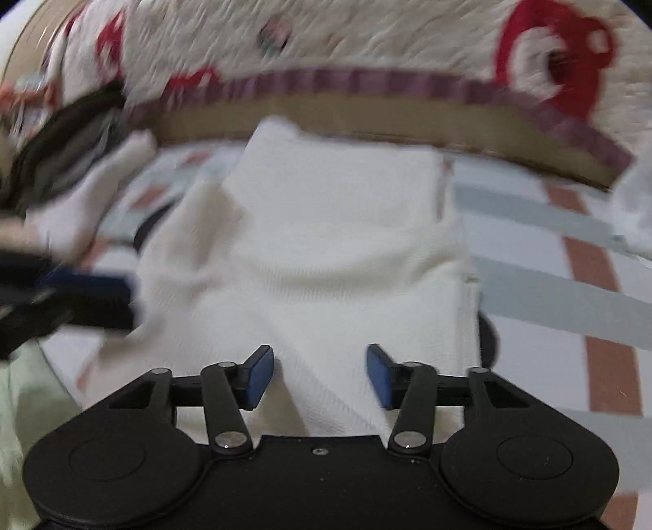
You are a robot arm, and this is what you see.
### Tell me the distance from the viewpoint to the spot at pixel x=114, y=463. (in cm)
~4.2 cm

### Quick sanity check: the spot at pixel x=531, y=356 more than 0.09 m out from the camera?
Yes

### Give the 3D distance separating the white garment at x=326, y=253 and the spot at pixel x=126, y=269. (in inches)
~9.8 in

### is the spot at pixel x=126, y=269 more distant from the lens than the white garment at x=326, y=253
Yes

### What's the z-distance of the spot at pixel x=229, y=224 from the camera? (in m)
~0.231 m

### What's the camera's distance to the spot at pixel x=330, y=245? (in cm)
~21.4 cm

